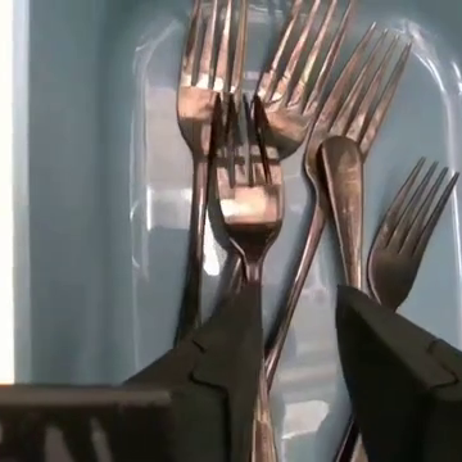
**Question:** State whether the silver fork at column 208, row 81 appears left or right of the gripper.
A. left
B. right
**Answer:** A

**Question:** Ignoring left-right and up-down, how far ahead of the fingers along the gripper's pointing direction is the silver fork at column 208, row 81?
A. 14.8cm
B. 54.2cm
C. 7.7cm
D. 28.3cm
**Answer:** C

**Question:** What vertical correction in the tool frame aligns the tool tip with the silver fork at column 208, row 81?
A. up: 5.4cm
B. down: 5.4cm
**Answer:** A

